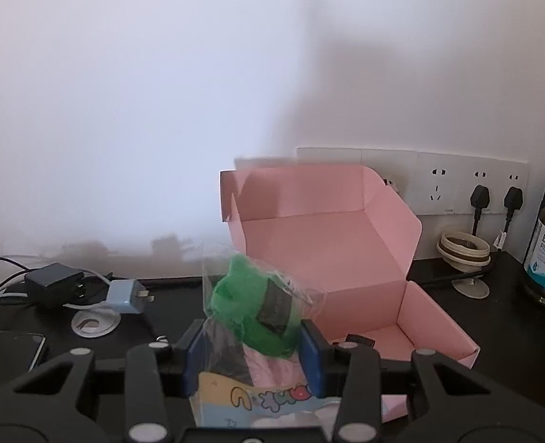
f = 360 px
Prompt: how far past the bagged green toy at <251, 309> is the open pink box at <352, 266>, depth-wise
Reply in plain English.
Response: 21 cm.

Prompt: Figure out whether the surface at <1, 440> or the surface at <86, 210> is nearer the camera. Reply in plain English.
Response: The surface at <1, 440>.

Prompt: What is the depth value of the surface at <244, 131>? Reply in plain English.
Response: Depth: 41 cm.

